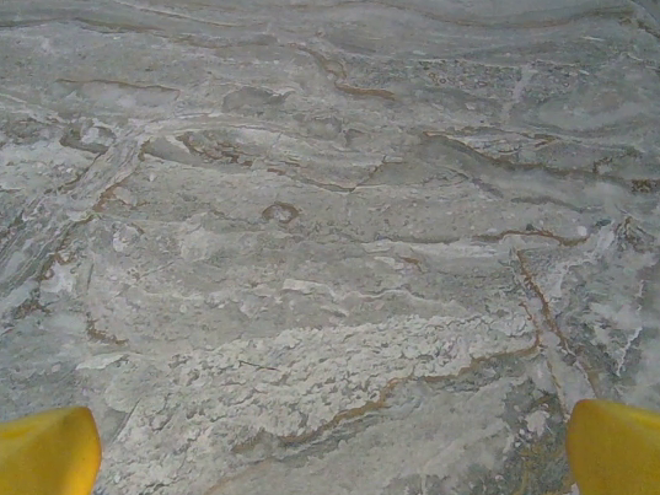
1. Find the depth of the spot at pixel [364, 328].
0.169 meters
2. Which one is more in the foreground, the spot at pixel [118, 108] or the spot at pixel [132, 494]?
the spot at pixel [132, 494]
3. How far away from the viewer does the spot at pixel [208, 58] sit?
0.267 meters
4. If you measured straight from the spot at pixel [332, 119] to the spot at pixel [208, 58] with a ruler, what would you get?
0.087 meters
5. Which is more close to camera, the spot at pixel [23, 49] or the spot at pixel [622, 175]?
the spot at pixel [622, 175]
6. distance from camera to the spot at pixel [332, 119]?
0.236 meters
7. What's the 3D distance the spot at pixel [364, 328] to the spot at pixel [132, 494]?
0.087 meters
8. How far does the spot at pixel [23, 49] sit from the spot at pixel [622, 175]?
0.322 meters
